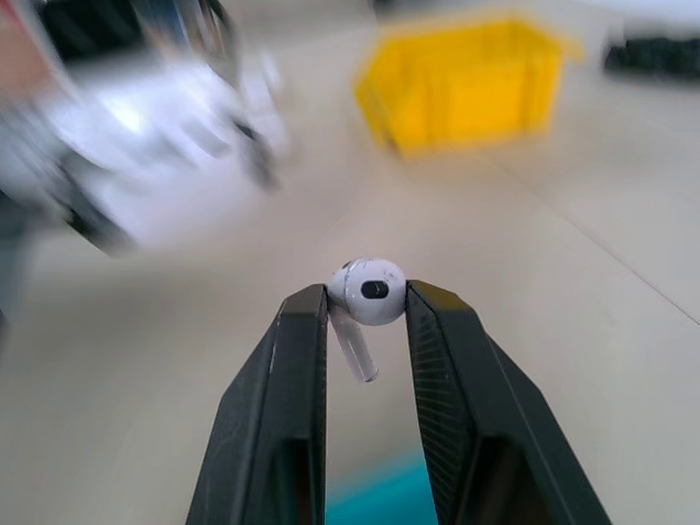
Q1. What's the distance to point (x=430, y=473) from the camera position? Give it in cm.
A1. 7.4 cm

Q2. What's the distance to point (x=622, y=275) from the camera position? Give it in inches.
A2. 11.4 in

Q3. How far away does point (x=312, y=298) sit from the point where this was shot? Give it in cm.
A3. 8.8 cm

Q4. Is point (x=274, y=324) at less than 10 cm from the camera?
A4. yep

